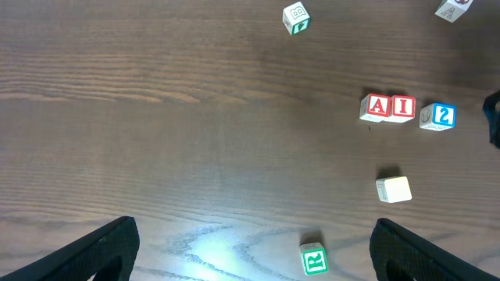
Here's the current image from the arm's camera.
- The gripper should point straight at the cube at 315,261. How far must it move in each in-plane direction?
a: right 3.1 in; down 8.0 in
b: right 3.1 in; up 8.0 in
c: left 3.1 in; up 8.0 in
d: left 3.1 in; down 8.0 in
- a
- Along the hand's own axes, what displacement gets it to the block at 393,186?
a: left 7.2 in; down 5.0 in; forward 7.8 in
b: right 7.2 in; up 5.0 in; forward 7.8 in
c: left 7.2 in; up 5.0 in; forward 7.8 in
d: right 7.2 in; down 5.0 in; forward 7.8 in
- d
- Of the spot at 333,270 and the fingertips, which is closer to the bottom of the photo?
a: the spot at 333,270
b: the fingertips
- a
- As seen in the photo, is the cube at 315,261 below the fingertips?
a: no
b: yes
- b
